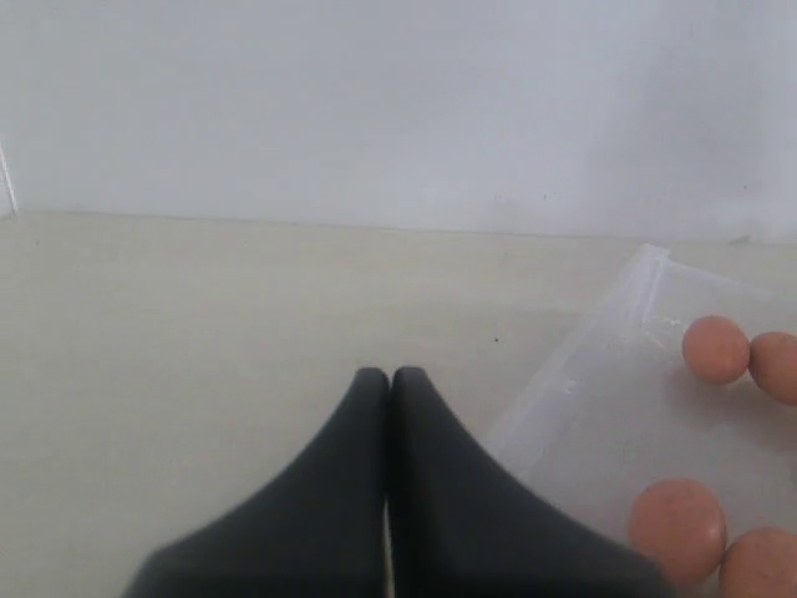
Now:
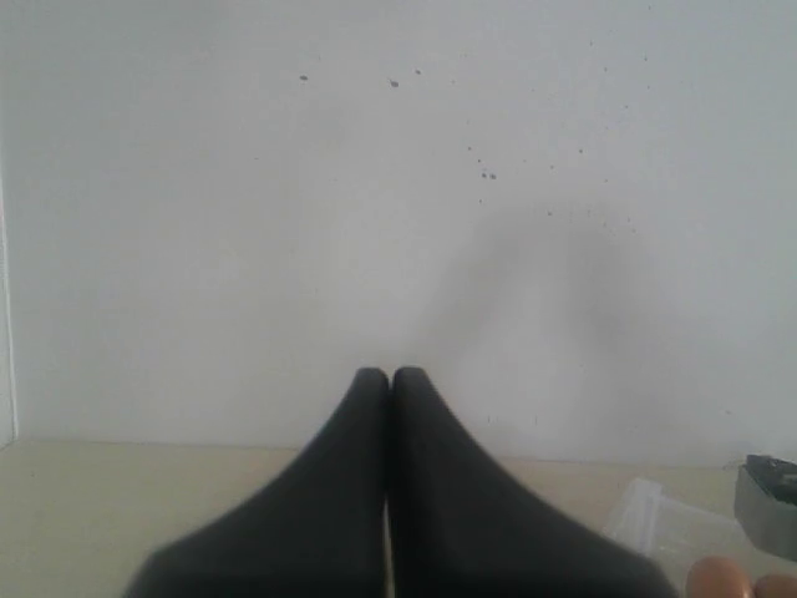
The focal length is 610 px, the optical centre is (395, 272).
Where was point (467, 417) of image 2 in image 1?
[474, 195]
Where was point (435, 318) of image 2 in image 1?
[444, 86]
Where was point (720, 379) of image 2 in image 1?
[745, 153]
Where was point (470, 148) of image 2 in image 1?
out of view
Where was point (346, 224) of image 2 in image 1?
out of view
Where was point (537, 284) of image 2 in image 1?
[560, 45]
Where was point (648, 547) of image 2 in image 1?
[648, 310]
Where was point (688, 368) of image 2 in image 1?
[712, 141]
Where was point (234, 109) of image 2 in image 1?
out of view
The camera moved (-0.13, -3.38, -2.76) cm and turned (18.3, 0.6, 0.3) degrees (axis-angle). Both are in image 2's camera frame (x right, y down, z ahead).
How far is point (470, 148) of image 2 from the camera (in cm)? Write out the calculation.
In image 1: out of view, so can't triangulate
Depth ≈ 63.7 cm
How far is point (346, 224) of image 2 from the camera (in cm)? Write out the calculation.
In image 1: out of view, so can't triangulate
Depth ≈ 64.9 cm
